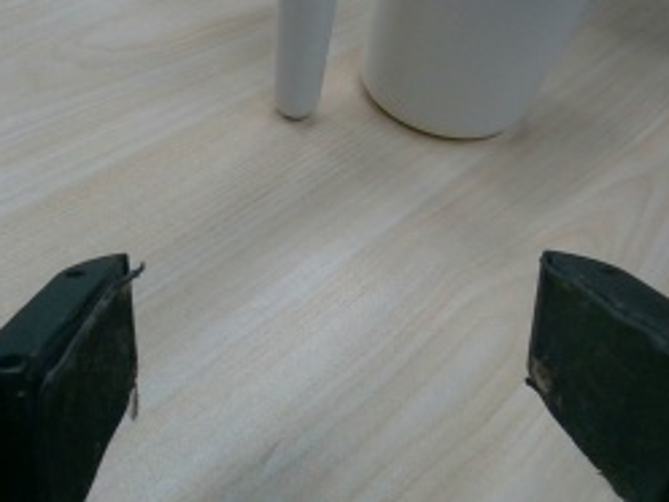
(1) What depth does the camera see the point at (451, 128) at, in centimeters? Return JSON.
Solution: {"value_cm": 22.8}
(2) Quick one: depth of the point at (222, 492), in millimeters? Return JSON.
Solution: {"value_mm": 137}
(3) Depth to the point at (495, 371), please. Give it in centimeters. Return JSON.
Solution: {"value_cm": 17.1}
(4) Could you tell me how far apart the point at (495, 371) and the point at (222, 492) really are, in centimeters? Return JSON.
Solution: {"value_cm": 8.3}
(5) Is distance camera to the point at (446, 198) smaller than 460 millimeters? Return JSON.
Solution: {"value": true}
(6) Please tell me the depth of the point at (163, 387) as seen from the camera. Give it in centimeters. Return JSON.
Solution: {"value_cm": 15.1}
